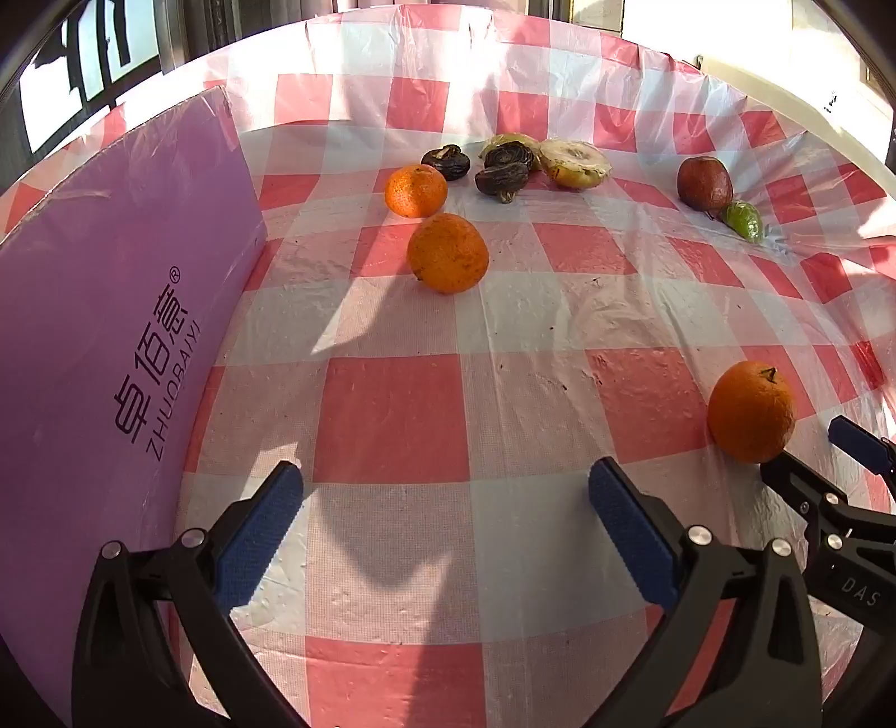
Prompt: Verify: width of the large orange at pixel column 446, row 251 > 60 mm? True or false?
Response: False

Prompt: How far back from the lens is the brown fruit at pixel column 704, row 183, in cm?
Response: ~22.7 cm

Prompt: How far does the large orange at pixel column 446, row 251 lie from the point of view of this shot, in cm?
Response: ~14.2 cm

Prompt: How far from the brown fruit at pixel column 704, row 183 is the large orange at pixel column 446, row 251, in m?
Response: ~0.293 m

